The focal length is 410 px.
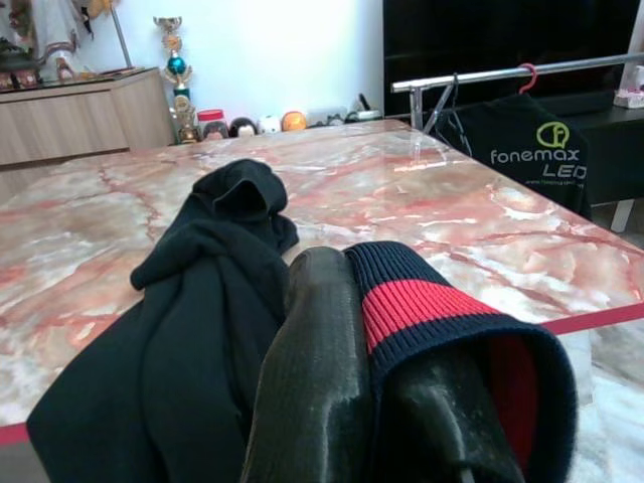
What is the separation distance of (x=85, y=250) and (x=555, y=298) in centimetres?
53.4

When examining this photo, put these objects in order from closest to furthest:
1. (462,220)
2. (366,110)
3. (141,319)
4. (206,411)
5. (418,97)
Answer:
1. (206,411)
2. (141,319)
3. (462,220)
4. (418,97)
5. (366,110)

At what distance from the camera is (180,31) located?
4.658 feet

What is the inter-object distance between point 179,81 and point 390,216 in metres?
1.248

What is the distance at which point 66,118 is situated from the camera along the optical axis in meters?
1.003

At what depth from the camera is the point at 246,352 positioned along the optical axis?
0.289 meters

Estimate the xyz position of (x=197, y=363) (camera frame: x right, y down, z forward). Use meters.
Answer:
(-0.088, 0.084, 0.279)

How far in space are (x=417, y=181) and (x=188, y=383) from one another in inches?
18.07

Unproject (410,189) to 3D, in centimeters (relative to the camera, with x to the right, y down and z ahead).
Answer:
(12.1, -7.3, 59.5)

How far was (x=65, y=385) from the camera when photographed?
0.288m

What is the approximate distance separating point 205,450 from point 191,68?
1.495 meters

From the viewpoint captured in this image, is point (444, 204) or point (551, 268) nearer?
point (551, 268)

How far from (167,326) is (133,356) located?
0.100 ft

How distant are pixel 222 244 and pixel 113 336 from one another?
11.3cm

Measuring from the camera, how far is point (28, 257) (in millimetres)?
524

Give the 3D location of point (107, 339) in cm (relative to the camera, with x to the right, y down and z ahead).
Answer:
(-17.3, 7.9, 32.2)

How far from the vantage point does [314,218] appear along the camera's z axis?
534mm

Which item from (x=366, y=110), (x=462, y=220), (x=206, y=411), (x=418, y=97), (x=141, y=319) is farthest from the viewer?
(x=366, y=110)

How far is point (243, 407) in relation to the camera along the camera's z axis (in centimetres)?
27.3

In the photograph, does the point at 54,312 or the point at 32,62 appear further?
the point at 32,62

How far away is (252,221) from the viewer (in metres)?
0.386

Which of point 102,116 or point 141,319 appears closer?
point 141,319

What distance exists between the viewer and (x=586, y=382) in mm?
1126
